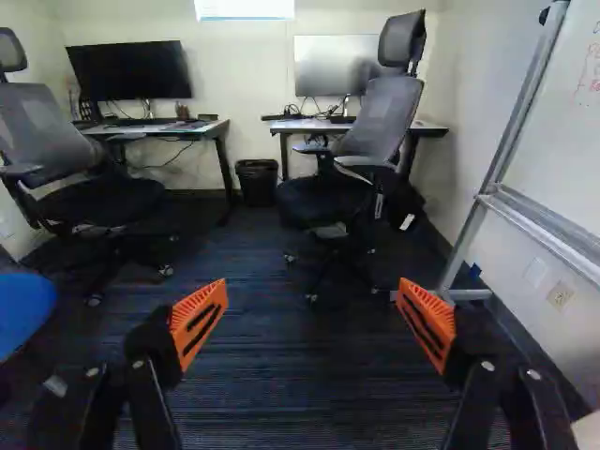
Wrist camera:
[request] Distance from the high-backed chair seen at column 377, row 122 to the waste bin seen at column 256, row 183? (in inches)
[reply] Approximately 51.3 inches
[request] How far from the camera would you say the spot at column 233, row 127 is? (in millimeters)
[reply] Approximately 2001 millimeters
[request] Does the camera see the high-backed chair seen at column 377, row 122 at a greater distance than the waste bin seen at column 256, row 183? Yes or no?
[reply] No
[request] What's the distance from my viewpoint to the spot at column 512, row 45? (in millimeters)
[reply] Approximately 1035 millimeters
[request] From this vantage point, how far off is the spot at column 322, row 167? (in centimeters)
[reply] Approximately 135.0 centimeters
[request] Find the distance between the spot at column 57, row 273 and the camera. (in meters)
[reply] Approximately 1.399 meters
